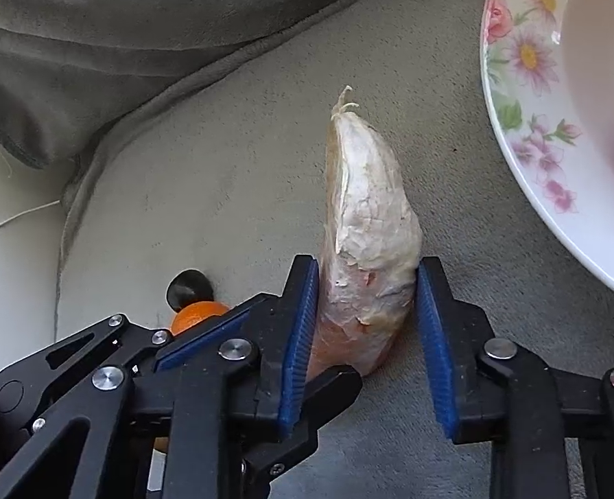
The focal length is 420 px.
[request] The floral plate @ <598, 222> is how far from the spot at <304, 159>?
[reply] around 0.134 m
[request] Checking: how far is the spot at <365, 351> from the spot at <108, 77>?
[reply] around 0.269 m
[request] Distance of the floral plate @ <598, 222> from the lens?
[reply] around 0.082 m
